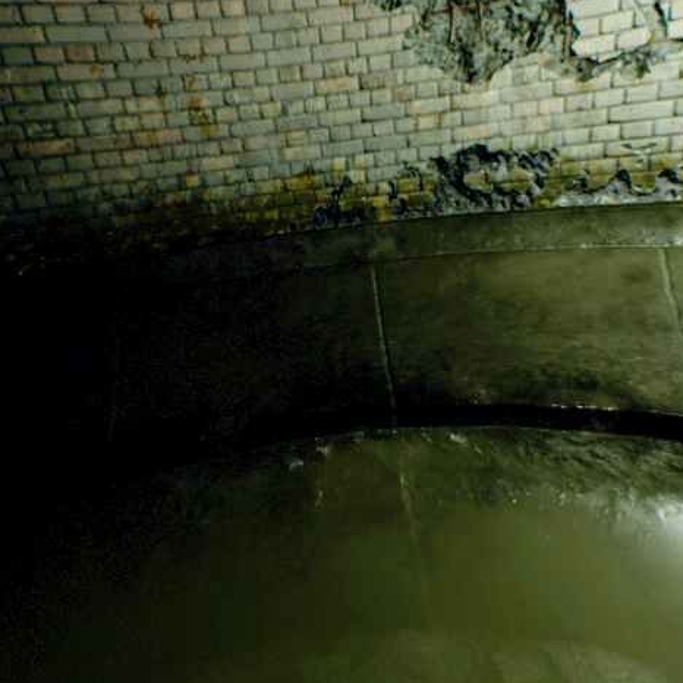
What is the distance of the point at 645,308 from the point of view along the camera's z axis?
2.52 meters

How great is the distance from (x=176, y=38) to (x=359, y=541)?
292 cm

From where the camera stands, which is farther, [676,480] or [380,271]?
[380,271]

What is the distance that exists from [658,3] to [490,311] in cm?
180

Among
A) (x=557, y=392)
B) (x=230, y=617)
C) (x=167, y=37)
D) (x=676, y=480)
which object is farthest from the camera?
(x=167, y=37)

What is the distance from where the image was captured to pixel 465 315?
9.08 feet

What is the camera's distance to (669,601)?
49.2 inches

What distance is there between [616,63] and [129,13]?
276cm

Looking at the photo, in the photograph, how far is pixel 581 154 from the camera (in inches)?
115

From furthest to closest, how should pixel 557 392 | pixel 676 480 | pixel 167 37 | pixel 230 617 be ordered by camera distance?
pixel 167 37
pixel 557 392
pixel 676 480
pixel 230 617

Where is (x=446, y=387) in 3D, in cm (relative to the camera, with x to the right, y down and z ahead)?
(48, 22, 218)

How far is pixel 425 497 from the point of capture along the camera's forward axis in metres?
1.70

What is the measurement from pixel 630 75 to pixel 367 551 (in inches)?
114

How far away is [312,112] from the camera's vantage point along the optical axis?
9.98 ft

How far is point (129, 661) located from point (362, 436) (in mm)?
1190

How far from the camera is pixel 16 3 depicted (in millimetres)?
2441

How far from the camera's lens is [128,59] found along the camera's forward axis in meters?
2.73

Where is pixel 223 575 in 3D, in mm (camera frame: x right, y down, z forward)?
(-371, 734, 1449)

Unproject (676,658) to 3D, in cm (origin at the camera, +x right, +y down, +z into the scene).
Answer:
(78, 74, 111)

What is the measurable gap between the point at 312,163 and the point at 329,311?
1.04 metres

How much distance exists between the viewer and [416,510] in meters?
1.64

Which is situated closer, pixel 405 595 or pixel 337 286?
pixel 405 595

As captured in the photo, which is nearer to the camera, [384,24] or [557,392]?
[557,392]
